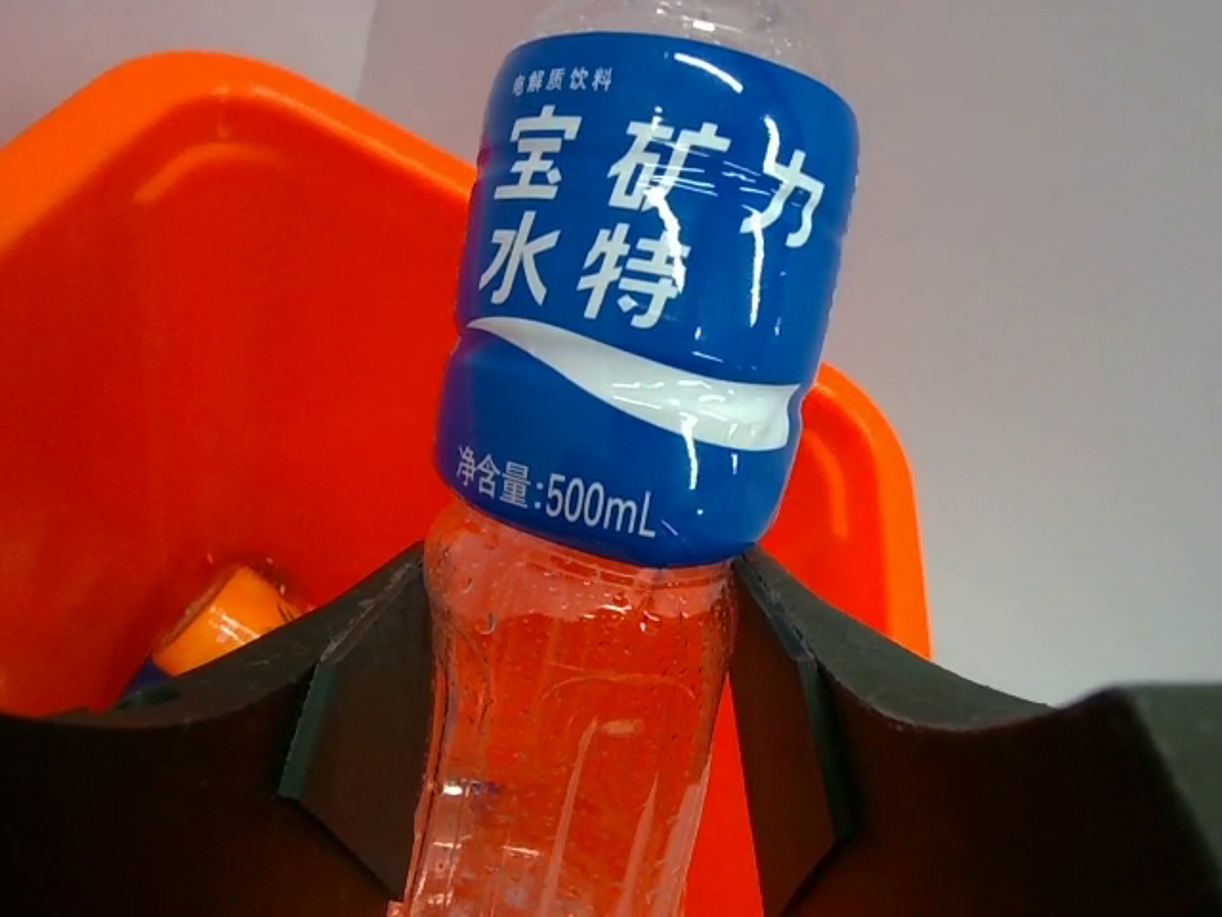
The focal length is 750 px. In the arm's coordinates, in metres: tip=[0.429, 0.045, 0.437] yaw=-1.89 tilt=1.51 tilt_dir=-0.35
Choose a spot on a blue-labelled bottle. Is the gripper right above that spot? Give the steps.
Blue-labelled bottle: at (650, 325)
Going straight down, the gripper lands at: (586, 550)
Offset right in the picture ~ -0.018 m, ignoring height (the point only appears right of the landing spot because of the viewpoint)
Offset up in the picture ~ 0.003 m
Picture right, in the arm's axes = (cos(yaw), sin(yaw)) = (cos(-1.89), sin(-1.89)) = (-0.314, -0.949)
Picture up, in the arm's axes = (-sin(yaw), cos(yaw)) = (0.949, -0.314)
Move = offset right * picture right + offset up * picture up = -0.018 * (-0.314, -0.949) + 0.003 * (0.949, -0.314) = (0.008, 0.016) m
Target = tip + move = (0.429, 0.045) + (0.008, 0.016) = (0.437, 0.061) m
Distance to move = sqrt(0.008**2 + 0.016**2) = 0.018 m
Lined up (within 0.02 m)? 0.018 < 0.02, so yes
